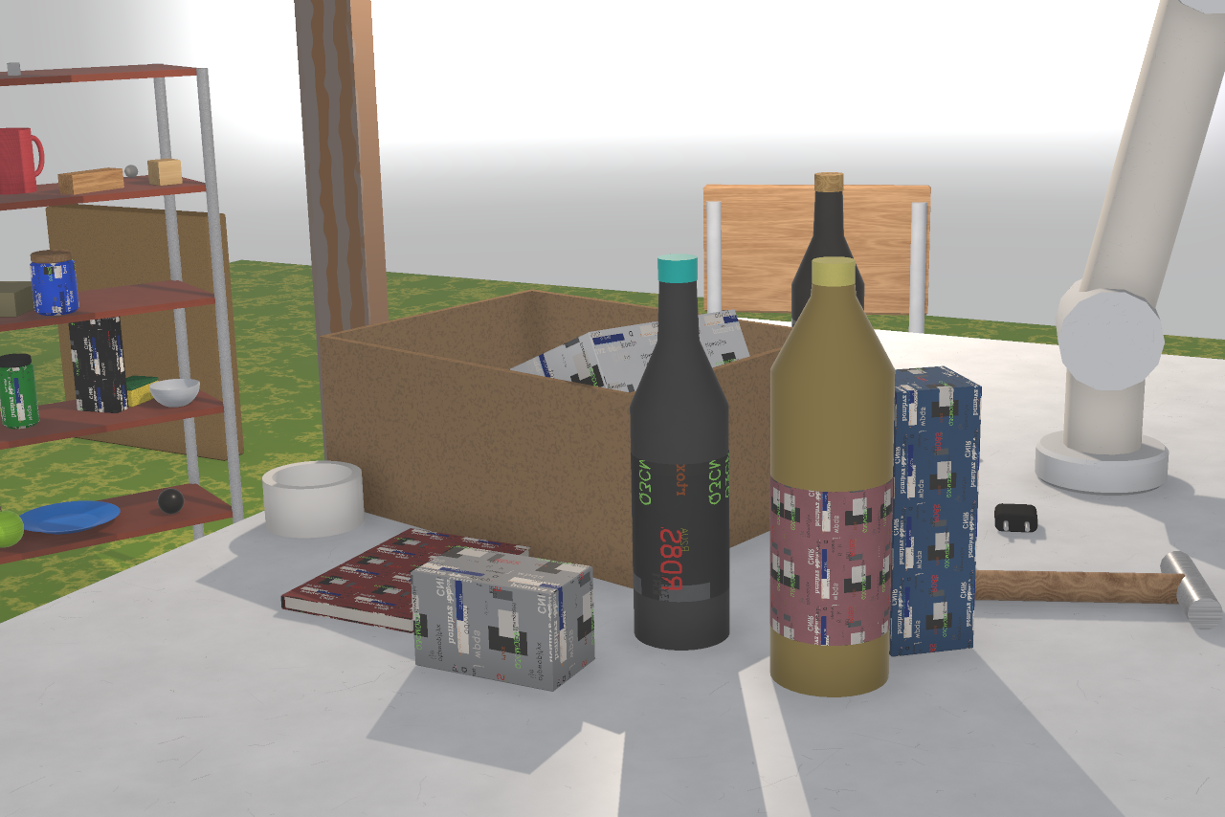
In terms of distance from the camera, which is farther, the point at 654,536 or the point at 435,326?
the point at 435,326

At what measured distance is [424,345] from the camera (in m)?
1.761

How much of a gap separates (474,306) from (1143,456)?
2.293 feet

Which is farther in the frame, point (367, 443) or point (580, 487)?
point (367, 443)

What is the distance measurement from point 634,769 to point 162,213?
11.819ft

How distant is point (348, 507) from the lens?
161.2cm

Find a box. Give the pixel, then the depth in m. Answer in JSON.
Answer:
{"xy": [503, 617], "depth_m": 1.252}

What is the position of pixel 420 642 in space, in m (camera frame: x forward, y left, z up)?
(1.293, 0.146, -0.178)

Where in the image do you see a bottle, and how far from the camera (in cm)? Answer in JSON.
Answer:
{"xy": [679, 478], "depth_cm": 128.3}

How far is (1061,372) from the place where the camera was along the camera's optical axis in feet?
7.117

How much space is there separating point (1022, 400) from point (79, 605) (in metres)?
1.128

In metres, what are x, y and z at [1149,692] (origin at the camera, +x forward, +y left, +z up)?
(1.225, -0.386, -0.204)

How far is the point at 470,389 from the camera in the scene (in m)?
1.535

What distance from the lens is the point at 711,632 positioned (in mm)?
1322

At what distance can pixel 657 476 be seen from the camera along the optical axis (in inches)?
50.70

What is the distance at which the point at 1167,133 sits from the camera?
159.8 cm

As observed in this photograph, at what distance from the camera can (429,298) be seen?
264.36 inches

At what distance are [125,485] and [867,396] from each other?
3464mm

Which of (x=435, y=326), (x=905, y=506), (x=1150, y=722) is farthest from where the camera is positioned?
(x=435, y=326)
